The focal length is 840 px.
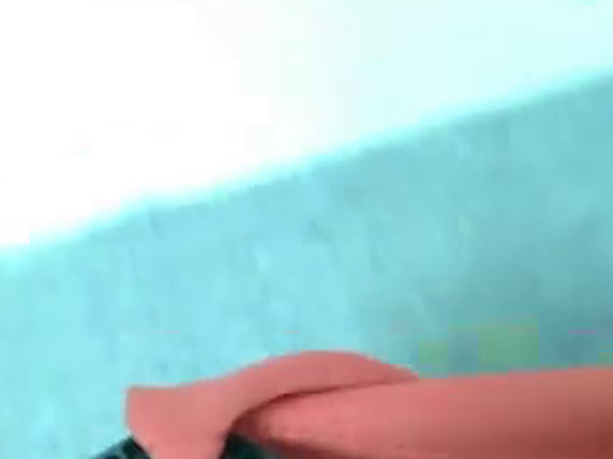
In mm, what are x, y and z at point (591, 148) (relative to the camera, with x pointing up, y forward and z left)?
(41, 457, -147)

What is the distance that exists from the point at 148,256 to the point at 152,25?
124 mm

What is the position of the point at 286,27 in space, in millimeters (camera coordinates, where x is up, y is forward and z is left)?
(105, 451, 11)

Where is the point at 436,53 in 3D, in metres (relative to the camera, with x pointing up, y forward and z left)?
(0.095, 0.478, -0.070)

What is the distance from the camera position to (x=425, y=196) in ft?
1.507

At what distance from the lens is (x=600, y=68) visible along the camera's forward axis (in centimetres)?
48.6

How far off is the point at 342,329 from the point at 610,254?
5.20 inches

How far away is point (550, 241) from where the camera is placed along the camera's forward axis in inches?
16.92

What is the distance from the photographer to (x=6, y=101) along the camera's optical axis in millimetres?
452

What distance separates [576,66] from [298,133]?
6.13 inches

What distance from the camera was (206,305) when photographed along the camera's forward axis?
1.454 feet

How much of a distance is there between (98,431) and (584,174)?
28.0 centimetres

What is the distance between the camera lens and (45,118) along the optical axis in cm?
46.4

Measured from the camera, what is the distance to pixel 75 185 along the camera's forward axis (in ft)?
1.652

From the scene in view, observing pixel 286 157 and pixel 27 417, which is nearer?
pixel 27 417

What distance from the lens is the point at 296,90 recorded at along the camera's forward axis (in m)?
0.481

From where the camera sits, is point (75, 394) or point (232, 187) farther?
point (232, 187)

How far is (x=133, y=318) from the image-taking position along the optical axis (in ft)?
1.464

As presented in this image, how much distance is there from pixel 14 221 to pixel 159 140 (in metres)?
0.104

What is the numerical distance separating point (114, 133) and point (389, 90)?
0.158 metres
